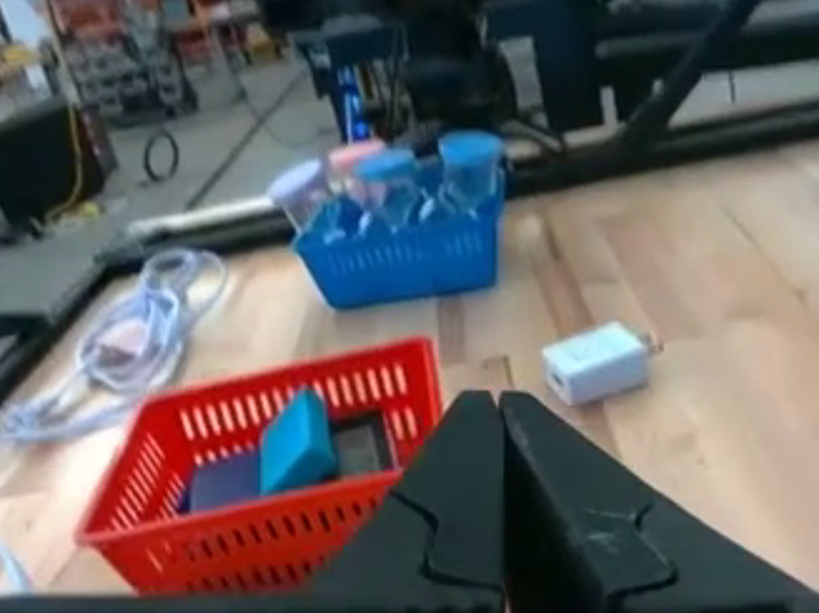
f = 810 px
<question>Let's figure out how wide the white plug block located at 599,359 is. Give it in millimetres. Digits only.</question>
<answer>35</answer>
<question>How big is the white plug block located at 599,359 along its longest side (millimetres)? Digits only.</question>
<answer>55</answer>
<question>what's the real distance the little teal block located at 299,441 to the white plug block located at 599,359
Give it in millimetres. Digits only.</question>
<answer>162</answer>
